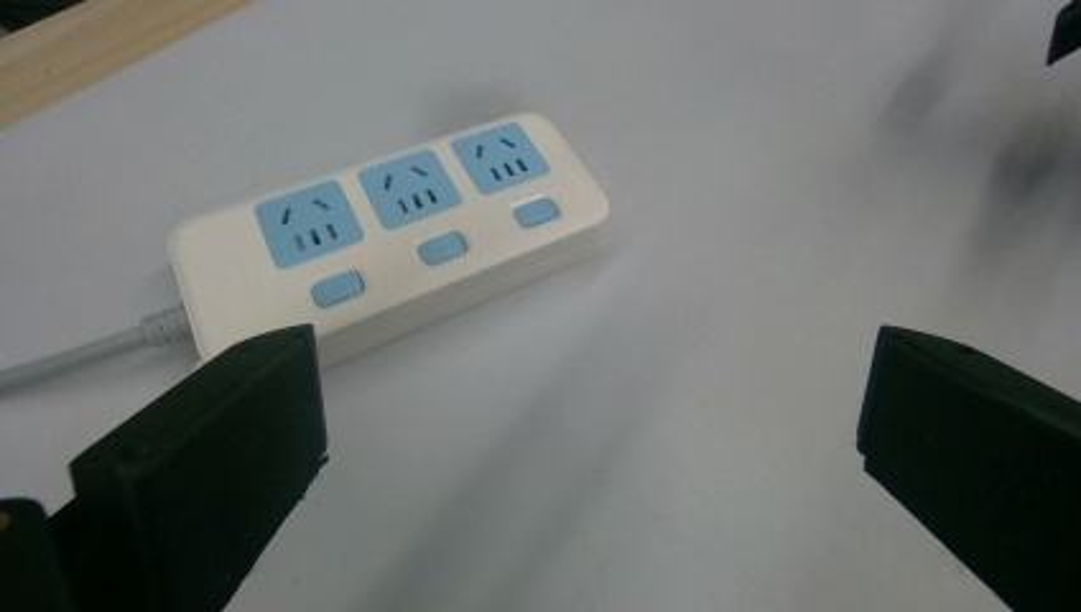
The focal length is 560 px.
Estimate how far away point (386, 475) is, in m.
0.204
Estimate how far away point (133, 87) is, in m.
0.281
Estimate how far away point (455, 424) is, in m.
0.215
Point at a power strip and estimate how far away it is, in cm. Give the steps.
Pixel: (370, 248)
Endpoints: (189, 314), (597, 184)
Size in pixels = sqrt((597 - 189)**2 + (314 - 184)**2) = 428 px
Real size ~ 16.6 cm
Distance from the camera = focal length * real size / size in pixels = 560 * 16.6 / 428 = 21.7 cm
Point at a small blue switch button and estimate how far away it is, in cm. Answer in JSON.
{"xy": [444, 248], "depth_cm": 21.6}
